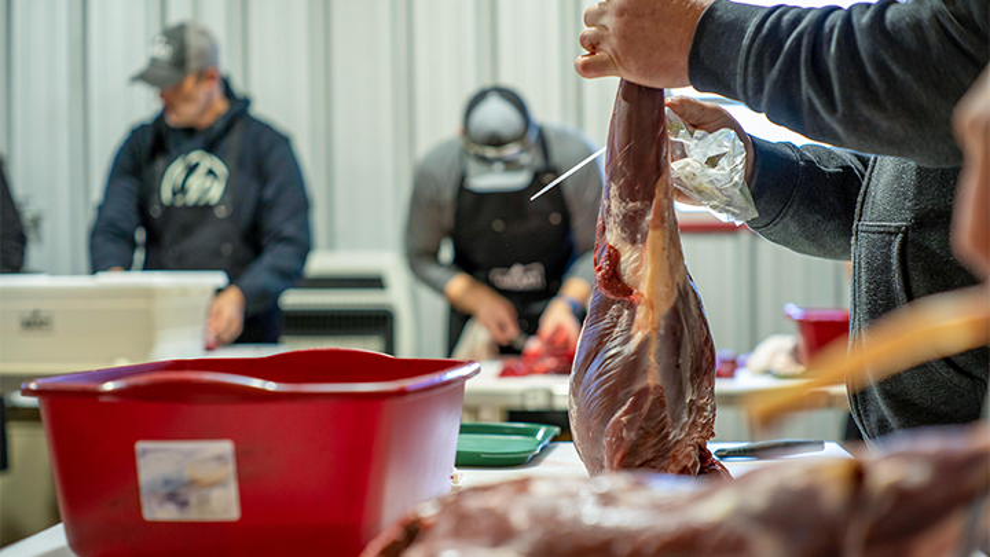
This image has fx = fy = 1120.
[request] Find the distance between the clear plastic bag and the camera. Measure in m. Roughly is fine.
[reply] 1.5
